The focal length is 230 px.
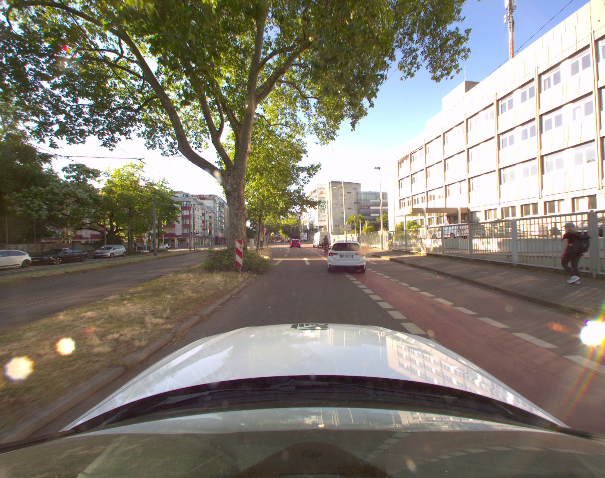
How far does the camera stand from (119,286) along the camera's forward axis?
8407mm

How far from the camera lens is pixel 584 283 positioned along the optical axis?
20.1 ft

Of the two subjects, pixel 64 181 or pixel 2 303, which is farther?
pixel 64 181

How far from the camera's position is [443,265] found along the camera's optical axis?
11182mm

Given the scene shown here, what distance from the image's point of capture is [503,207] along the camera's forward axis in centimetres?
3054

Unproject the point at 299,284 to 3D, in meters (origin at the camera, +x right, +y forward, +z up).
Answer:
(-0.23, 7.50, -1.52)

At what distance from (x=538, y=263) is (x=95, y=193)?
143 ft

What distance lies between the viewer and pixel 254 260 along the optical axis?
10.4m

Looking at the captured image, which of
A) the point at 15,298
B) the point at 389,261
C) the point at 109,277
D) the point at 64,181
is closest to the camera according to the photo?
the point at 15,298

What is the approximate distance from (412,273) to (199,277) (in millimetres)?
8567

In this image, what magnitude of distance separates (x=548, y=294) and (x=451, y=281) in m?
2.59

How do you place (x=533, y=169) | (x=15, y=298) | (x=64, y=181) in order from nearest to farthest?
(x=15, y=298) < (x=64, y=181) < (x=533, y=169)

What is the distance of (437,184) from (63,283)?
159 ft

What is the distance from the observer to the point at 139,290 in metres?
6.54

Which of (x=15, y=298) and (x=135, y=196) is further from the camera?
(x=135, y=196)

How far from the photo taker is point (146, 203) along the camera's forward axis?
33.0m

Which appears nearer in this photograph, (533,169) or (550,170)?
(550,170)

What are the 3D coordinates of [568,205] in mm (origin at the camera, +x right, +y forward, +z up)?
(27543, 23860, 3318)

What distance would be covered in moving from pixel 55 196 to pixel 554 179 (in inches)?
2120

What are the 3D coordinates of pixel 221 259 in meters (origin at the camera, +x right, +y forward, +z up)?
(-3.65, 9.74, -0.92)

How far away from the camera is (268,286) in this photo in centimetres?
720

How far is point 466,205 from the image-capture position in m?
35.9

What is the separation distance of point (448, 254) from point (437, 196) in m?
33.9
